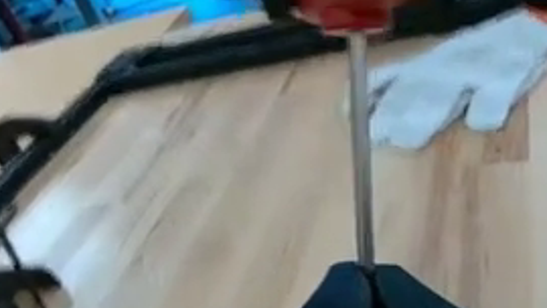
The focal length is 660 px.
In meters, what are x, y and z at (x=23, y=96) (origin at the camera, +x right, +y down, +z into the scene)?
(-0.334, -0.076, 0.899)

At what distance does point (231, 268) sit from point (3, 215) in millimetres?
271

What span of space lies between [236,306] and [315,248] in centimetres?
6.0

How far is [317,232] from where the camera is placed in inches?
16.10

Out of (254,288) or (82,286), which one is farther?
(82,286)

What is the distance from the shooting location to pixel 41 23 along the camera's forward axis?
3.98 metres

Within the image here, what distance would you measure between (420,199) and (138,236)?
206mm

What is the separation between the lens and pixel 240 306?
1.228 feet

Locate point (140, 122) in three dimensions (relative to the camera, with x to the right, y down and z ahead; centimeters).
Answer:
(-13.1, -3.1, 66.4)

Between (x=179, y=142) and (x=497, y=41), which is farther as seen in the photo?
(x=179, y=142)

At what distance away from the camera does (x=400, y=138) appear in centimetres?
46.4

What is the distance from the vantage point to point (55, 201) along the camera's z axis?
0.57m

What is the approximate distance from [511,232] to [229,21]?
21.97 inches

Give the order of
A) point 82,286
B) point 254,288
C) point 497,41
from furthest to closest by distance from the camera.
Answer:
point 497,41 → point 82,286 → point 254,288

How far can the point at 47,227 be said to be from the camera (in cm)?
53.6

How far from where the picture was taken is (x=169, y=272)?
0.43 m

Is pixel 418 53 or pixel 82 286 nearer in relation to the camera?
pixel 82 286

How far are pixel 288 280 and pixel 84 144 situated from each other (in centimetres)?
35.2

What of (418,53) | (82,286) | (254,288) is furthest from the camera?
(418,53)

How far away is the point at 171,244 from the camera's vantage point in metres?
0.45

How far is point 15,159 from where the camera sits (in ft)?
2.09

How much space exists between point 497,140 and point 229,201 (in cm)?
19.0

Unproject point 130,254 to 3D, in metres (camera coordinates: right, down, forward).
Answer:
(-0.099, 0.070, 0.462)
